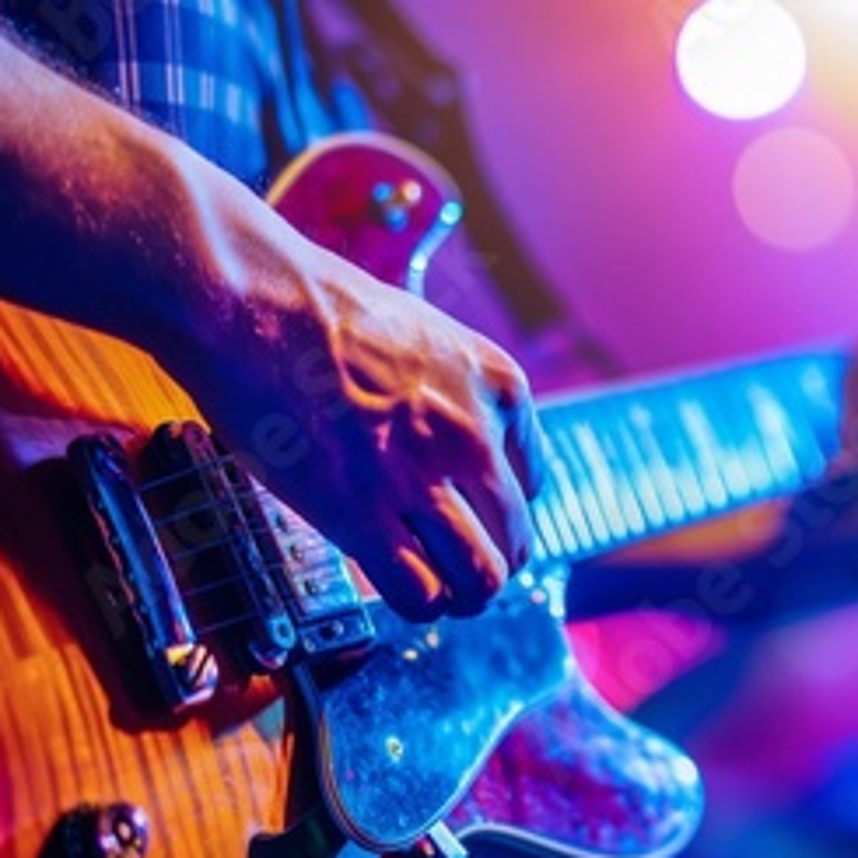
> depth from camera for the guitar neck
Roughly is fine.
about 117cm
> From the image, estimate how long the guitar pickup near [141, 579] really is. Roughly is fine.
about 9cm
